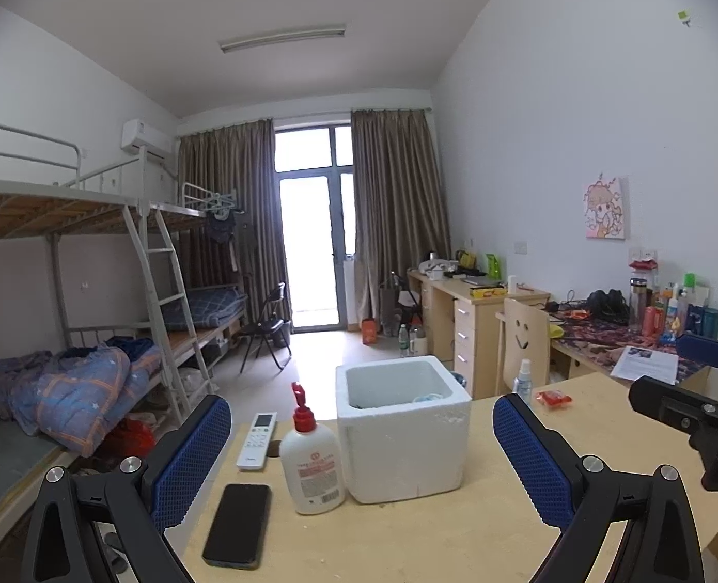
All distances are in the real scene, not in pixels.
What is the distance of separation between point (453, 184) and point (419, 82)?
1474 millimetres

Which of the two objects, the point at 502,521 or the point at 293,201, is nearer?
the point at 502,521

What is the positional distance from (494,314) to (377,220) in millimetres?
2214

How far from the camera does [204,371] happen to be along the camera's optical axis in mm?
1907

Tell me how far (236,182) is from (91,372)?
10.013 ft

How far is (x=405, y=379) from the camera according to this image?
1.717 ft

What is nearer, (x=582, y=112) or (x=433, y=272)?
(x=582, y=112)

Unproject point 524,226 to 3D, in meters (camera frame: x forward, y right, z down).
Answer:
(2.052, 1.191, -0.480)

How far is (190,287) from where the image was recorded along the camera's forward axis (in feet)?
12.030

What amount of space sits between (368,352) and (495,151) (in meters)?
2.236

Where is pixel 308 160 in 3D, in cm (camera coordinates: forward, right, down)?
(376.7, -64.3, -166.0)

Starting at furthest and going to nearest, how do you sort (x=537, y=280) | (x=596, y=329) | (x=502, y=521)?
(x=537, y=280) > (x=596, y=329) > (x=502, y=521)

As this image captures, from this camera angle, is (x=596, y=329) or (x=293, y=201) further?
(x=293, y=201)

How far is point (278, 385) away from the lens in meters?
2.468

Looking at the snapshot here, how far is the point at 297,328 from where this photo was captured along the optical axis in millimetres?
3985

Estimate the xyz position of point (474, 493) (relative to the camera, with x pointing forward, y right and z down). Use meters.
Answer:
(0.379, 0.172, 0.297)

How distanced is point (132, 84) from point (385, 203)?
3337mm

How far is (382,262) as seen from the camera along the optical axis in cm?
374.4

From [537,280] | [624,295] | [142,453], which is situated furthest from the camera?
[537,280]

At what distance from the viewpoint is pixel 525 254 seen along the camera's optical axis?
207.9 centimetres

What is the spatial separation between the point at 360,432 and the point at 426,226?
360.3 cm

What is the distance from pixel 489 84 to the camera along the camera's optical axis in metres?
2.116

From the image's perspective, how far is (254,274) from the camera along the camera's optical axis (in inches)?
144.54
